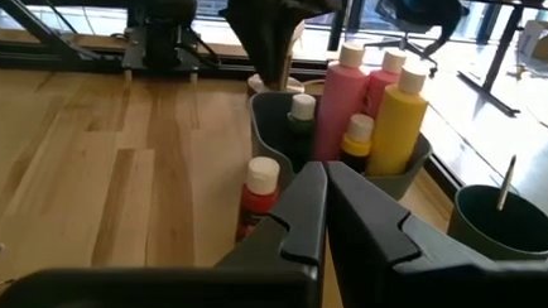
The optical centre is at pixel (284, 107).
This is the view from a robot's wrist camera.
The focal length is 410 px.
Prompt: Camera-frame coordinates of the bottle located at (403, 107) (x forward, y left, z up), in m?
Response: (0.434, -0.118, -0.002)

Prompt: What translation vector, in m, points from the camera to the dark cup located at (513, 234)? Axes: x forward, y left, z up.
Response: (0.358, -0.195, -0.113)

